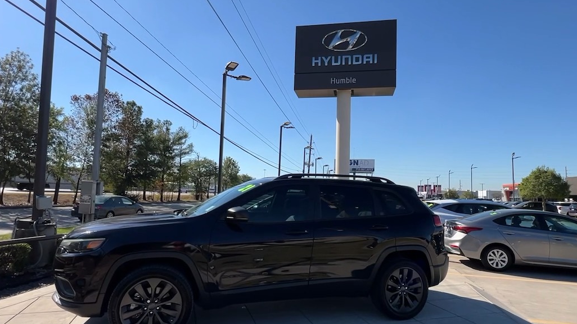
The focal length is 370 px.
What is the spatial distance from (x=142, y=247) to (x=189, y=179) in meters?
52.5

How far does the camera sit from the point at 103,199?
20061mm

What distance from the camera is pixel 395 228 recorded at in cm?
455

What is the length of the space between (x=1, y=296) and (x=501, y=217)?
965cm

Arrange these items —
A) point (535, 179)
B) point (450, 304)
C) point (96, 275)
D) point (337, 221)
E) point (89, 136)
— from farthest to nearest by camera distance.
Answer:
point (535, 179) > point (89, 136) > point (450, 304) > point (337, 221) > point (96, 275)

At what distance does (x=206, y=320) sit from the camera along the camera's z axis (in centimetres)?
432

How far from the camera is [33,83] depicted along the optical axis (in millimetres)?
27868

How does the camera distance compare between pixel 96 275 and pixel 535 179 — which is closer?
pixel 96 275

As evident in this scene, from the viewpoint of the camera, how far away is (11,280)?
6021 mm

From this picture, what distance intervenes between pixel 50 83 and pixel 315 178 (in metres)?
6.10

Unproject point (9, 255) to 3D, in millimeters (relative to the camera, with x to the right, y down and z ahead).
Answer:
(-4550, 1537, 6075)

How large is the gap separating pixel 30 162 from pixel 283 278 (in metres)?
30.0

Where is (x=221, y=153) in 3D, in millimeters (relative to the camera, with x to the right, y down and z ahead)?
(-3093, -407, 17188)

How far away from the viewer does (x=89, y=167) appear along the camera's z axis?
33583mm

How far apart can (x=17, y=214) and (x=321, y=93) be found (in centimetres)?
1850

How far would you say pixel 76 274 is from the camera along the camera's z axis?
352cm

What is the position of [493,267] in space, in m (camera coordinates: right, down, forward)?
(4.65, 2.40, 8.35)

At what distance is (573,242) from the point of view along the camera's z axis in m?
7.98

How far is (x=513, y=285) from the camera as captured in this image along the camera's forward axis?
709 cm

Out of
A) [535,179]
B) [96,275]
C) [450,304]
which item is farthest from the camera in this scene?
[535,179]

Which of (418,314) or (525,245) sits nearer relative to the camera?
(418,314)

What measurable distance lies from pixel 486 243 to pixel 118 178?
3653 cm

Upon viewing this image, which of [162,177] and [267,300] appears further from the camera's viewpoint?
[162,177]
